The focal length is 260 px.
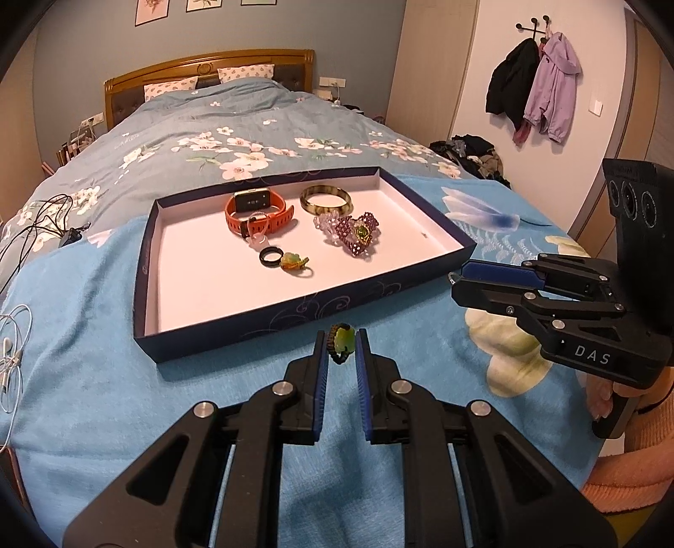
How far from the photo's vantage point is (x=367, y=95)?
7.046ft

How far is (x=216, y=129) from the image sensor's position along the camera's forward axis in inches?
28.53

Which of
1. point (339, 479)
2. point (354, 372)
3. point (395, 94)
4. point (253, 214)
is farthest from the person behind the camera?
point (395, 94)

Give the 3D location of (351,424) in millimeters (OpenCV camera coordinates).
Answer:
(7, 91, 136)

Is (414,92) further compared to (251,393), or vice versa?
(414,92)

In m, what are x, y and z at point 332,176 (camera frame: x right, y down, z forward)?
(-0.010, -0.124, 0.324)

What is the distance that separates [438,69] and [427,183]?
204.5 centimetres

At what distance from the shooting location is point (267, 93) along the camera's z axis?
1.392 m

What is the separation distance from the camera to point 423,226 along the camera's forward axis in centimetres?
29.9

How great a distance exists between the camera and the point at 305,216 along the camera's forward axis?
11.11 inches

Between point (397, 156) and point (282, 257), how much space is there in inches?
27.43

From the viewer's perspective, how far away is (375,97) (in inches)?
85.97

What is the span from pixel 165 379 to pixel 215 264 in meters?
0.113

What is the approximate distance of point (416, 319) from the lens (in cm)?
20.0

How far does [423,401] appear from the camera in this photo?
7.0 cm

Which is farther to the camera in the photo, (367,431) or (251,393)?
(251,393)
